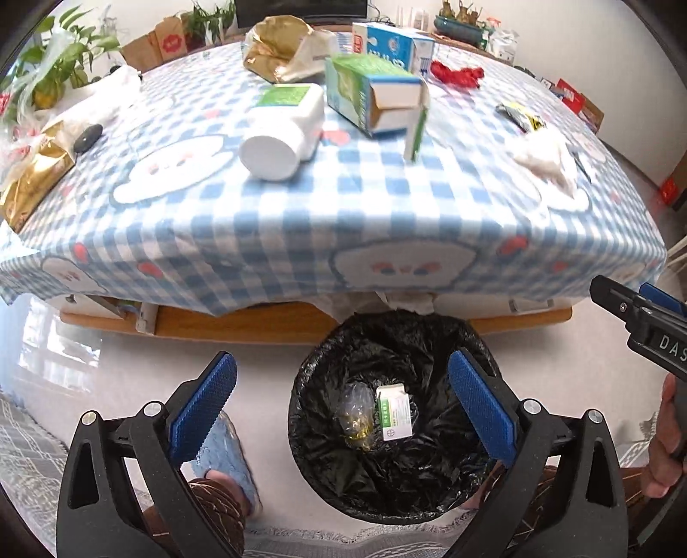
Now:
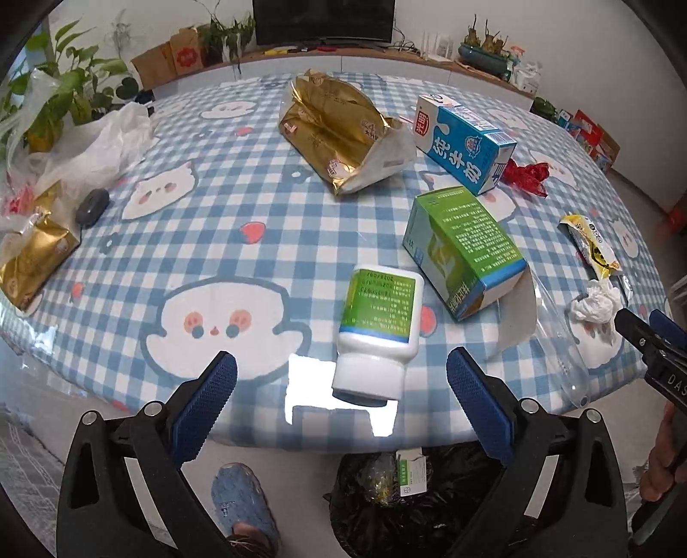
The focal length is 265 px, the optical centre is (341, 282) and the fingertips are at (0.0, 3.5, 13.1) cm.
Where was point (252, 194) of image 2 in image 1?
[215, 98]
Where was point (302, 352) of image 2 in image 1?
[229, 164]
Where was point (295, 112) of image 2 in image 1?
[256, 49]
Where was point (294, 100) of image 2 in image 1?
[254, 41]
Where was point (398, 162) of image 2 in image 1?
[325, 56]
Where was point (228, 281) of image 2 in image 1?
[186, 139]
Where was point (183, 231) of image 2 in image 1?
[159, 127]
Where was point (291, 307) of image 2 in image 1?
[228, 142]
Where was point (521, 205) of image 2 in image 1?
[454, 94]
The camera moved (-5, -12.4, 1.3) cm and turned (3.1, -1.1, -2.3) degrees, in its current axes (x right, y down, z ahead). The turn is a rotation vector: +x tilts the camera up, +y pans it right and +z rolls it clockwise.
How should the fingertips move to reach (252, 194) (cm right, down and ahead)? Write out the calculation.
Match in image 1: (215, 98)
Lens distortion: too large to triangulate
Depth by eye ≈ 22.6 cm
Right of the camera ≈ -8.2 cm
Down from the camera ≈ -8.1 cm
Offset = (right, down, depth) - fingertips = (-8.2, -8.1, 22.6) - (0.0, 3.5, 13.1) = (-8.2, -11.6, 9.5) cm
If I closed now, would that point be between the fingertips? no
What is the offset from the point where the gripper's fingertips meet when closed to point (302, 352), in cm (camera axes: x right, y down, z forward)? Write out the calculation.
Match in image 1: (229, 164)
Lens distortion: too large to triangulate
Depth by eye ≈ 15.8 cm
Right of the camera = (x - centre x) · depth / focal length = (302 - 341) · 15.8 / 265 = -2.3 cm
Down from the camera = (y - centre y) · depth / focal length = (352 - 282) · 15.8 / 265 = 4.2 cm
Offset = (right, down, depth) - fingertips = (-2.3, 4.2, 15.8) - (0.0, 3.5, 13.1) = (-2.3, 0.7, 2.7) cm
If I closed now, would that point be between the fingertips? no
